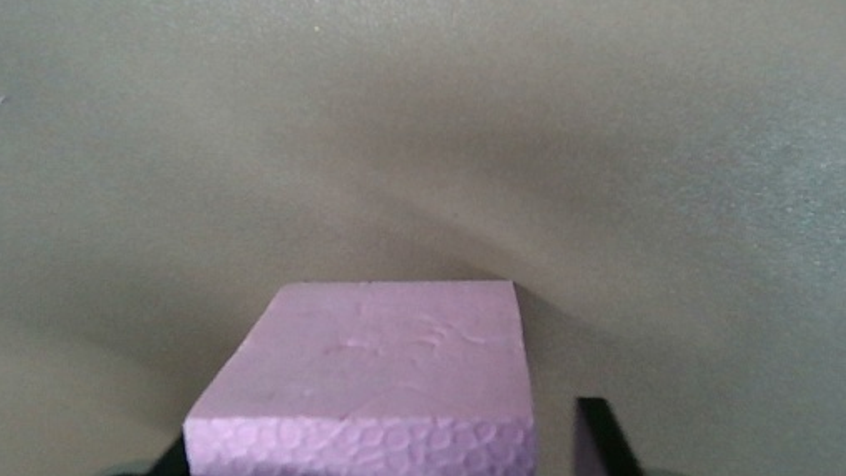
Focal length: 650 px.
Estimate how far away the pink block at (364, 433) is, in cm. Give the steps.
True span ≈ 5.9 cm
Endpoints: (185, 433), (533, 433)
Span in pixels = 533 − 185 = 348 px
Distance from the camera = focal length × true span ÷ span in pixels = 650 × 5.9 ÷ 348 = 11.0 cm
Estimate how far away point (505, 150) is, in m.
0.159
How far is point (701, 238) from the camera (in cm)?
16.4
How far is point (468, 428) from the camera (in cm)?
10.9
